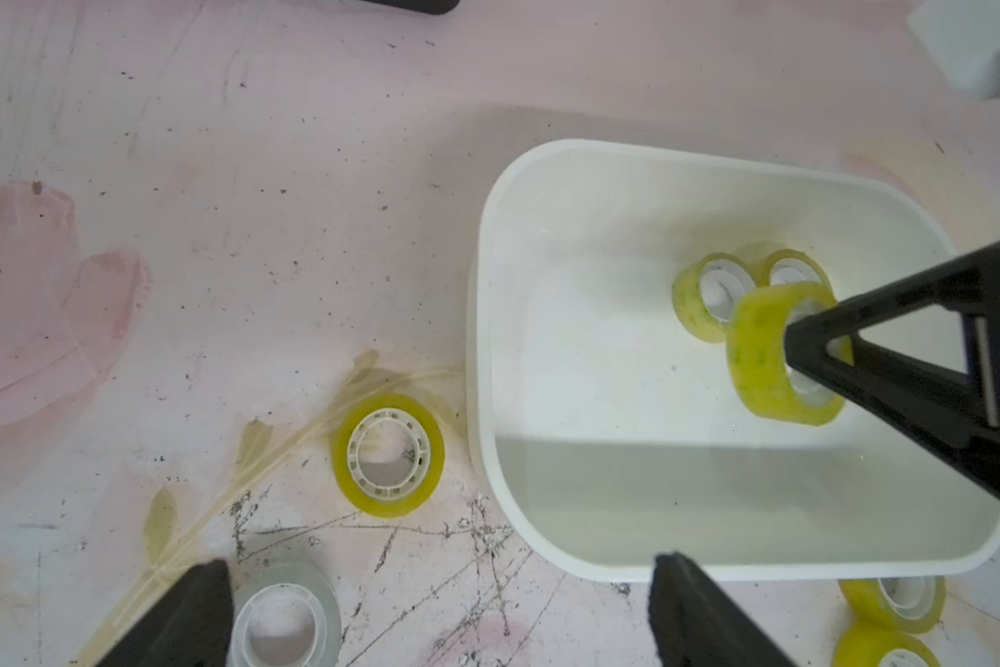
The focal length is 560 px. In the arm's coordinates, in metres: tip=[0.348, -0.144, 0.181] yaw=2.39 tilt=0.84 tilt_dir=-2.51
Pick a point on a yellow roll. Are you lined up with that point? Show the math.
Yellow roll: at (381, 499)
Where the gripper would land if lowered vertically: (367, 535)
Error right in the image ≈ 0.004 m
Error up in the image ≈ 0.015 m
Image right, in the arm's axes = (cos(yaw), sin(yaw)) = (cos(2.39), sin(2.39)) = (-0.731, 0.683)
Image up, in the arm's axes = (-sin(yaw), cos(yaw)) = (-0.683, -0.731)
Move = error right × image right + error up × image up = 0.004 × (-0.731, 0.683) + 0.015 × (-0.683, -0.731) = (-0.013, -0.008) m
Target = tip + move = (0.348, -0.144) + (-0.013, -0.008) = (0.335, -0.152) m
Length of the move = √((-0.013)² + (-0.008)²) = 0.015 m
Lined up (within 0.02 m)? 0.015 < 0.02, so yes
